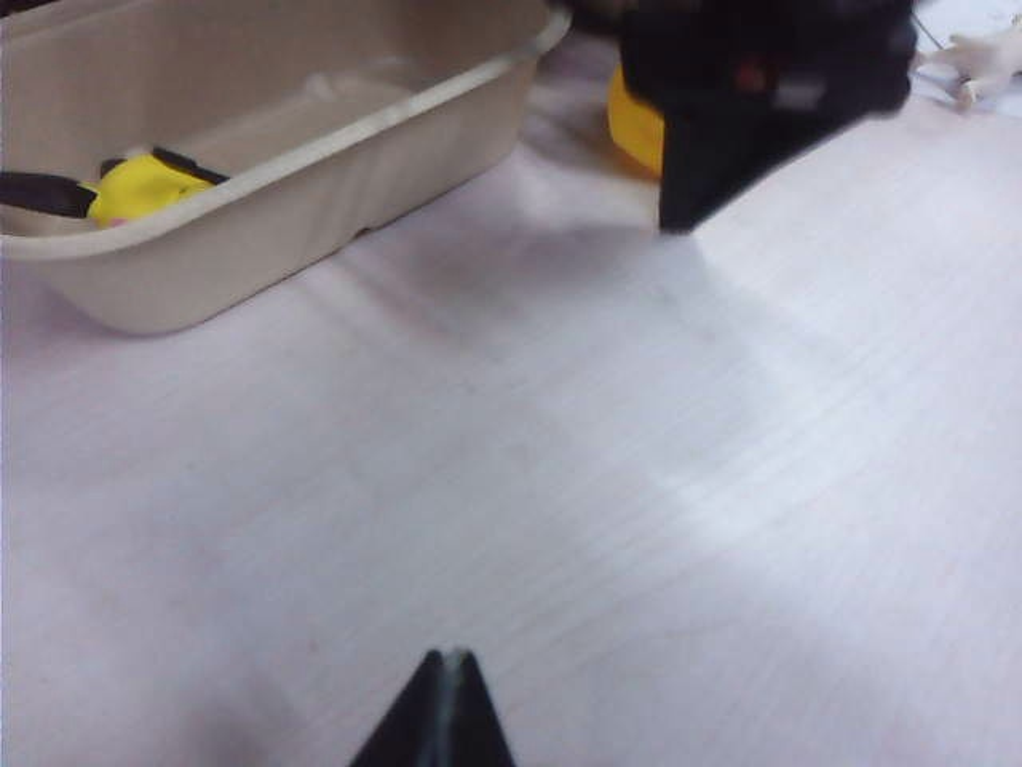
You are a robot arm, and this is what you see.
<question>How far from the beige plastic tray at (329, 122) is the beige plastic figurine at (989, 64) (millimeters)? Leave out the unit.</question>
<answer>244</answer>
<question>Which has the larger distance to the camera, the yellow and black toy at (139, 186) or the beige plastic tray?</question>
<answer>beige plastic tray</answer>
